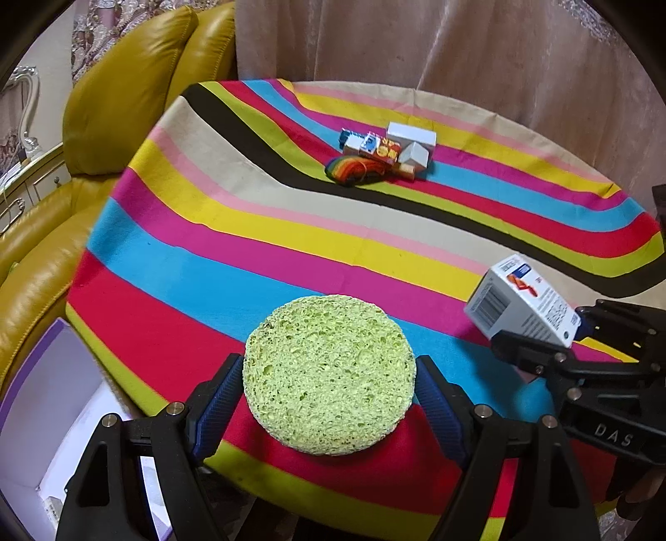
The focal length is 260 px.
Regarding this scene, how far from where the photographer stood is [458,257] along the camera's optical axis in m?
0.24

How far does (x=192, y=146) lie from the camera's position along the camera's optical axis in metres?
0.26

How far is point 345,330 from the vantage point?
114mm

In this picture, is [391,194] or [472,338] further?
[391,194]

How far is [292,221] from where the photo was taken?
0.27 metres

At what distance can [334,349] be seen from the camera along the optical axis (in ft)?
0.35

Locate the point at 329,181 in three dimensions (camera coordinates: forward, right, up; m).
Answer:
(0.349, 0.000, 0.154)

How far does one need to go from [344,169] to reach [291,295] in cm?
22.7

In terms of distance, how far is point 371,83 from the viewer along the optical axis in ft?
1.33

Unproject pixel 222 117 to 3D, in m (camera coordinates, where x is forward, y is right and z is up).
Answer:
(0.283, -0.152, 0.242)

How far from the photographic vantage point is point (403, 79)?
379mm

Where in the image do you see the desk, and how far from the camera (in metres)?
[291,233], 0.253 metres

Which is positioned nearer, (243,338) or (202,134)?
(243,338)

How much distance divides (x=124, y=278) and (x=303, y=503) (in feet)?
0.82

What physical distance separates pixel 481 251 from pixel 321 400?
25.0 cm

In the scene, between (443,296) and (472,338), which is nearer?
(472,338)

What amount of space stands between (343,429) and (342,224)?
218mm

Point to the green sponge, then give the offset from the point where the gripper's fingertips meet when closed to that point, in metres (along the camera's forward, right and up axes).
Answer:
(329,375), offset (-0.030, 0.000, -0.001)

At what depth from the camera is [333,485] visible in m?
0.10
